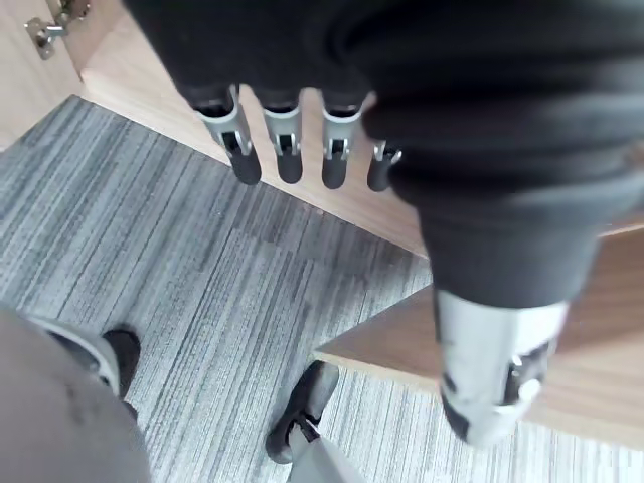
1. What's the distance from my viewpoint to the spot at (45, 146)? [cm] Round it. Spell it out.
forty-seven centimetres
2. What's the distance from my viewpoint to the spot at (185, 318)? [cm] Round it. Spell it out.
fifty-one centimetres
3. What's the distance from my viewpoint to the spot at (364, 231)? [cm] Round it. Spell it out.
sixty-nine centimetres
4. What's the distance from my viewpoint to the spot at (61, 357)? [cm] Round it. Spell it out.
eleven centimetres
